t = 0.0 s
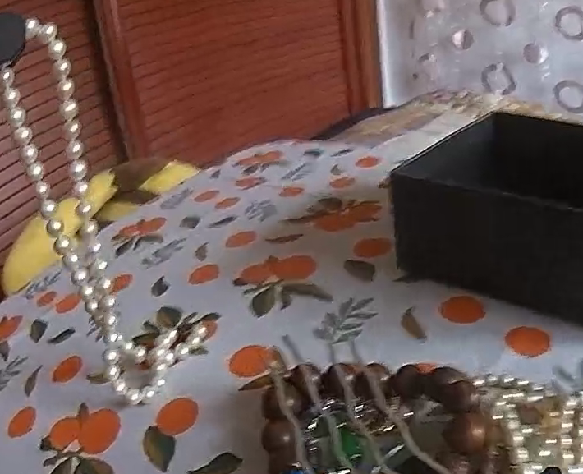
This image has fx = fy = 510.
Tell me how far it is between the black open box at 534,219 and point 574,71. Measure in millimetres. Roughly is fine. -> 2025 mm
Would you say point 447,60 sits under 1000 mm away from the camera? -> No
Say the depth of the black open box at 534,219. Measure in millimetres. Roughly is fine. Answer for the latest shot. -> 192 mm
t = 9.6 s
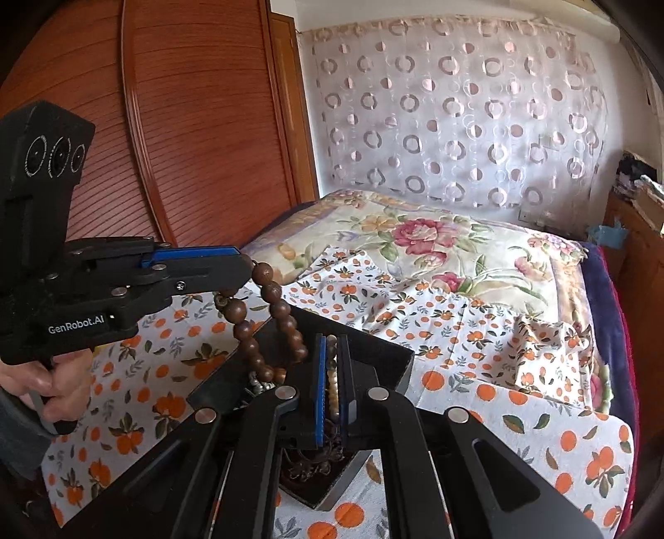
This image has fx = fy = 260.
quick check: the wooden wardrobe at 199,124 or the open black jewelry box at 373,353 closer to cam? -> The open black jewelry box
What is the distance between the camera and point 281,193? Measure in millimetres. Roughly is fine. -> 1231 mm
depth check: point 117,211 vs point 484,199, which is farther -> Point 484,199
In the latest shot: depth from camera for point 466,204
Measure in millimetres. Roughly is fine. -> 1691 mm
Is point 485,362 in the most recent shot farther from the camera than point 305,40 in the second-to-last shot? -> No
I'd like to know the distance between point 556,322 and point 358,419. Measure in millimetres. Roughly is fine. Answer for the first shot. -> 109 mm
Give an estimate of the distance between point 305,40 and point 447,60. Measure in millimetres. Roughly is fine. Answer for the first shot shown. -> 1178 mm
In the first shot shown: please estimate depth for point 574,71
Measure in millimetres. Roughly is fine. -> 1790 mm
